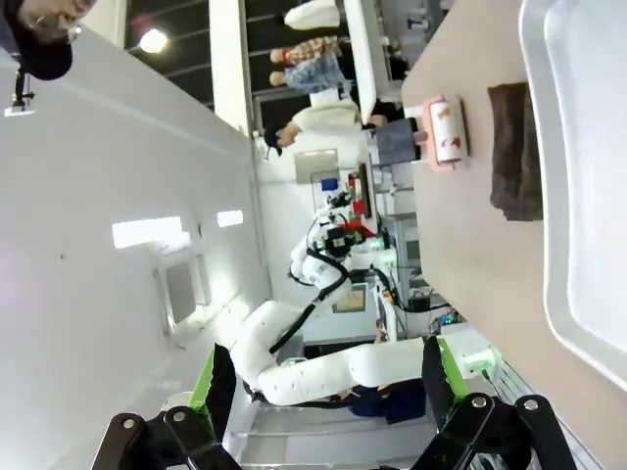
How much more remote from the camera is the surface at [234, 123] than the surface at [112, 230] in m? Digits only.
3.76
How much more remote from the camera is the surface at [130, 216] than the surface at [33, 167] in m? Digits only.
0.98
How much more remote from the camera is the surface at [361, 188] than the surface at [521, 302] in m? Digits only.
2.05
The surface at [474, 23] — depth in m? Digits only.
0.44
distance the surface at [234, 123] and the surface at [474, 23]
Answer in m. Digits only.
6.09
